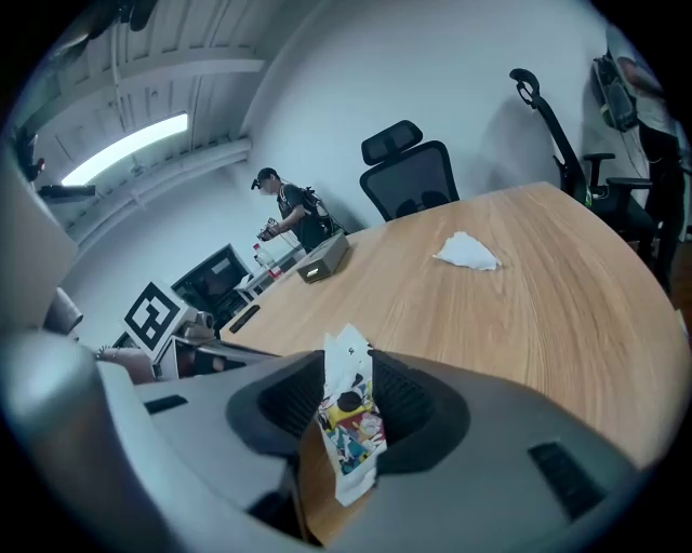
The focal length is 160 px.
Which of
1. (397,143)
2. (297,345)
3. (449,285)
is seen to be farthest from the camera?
(397,143)

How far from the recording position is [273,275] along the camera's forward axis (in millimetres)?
801

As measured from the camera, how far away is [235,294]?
95.91 inches

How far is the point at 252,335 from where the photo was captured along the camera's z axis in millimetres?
443

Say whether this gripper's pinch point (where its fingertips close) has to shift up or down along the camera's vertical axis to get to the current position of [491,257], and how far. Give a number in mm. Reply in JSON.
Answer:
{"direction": "up", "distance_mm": 79}

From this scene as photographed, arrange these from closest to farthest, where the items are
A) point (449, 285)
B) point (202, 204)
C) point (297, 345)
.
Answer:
1. point (449, 285)
2. point (297, 345)
3. point (202, 204)

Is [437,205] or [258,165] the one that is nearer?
[437,205]

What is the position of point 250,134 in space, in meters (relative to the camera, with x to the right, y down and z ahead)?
(-1.359, -2.006, 1.706)

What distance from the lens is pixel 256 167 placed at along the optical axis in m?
2.03

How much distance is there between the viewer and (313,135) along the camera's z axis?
4.331 ft

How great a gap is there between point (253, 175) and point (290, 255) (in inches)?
59.17

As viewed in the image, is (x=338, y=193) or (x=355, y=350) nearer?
(x=355, y=350)

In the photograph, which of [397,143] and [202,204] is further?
[202,204]

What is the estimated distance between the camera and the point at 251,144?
5.971 feet

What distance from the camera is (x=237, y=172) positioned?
2.16m

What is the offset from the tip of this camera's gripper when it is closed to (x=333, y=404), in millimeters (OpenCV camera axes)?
(-4, 64, 17)

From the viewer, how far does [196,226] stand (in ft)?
6.23

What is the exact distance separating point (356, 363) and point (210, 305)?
2991mm

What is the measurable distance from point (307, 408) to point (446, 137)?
1466 mm

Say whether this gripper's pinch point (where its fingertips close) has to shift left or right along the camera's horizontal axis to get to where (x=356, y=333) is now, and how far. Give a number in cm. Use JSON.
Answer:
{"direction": "right", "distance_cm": 2.2}

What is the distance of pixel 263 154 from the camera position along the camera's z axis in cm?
181.7

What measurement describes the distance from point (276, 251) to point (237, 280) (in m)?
0.87

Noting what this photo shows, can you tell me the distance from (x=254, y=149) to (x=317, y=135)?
124.8 centimetres

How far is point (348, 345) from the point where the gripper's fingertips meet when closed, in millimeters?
105

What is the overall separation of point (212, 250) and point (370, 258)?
2.70 metres

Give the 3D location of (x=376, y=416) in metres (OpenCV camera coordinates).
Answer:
(0.025, 0.112, 0.104)

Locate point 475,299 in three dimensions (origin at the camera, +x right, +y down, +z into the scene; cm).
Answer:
(16.8, 3.3, 17.8)
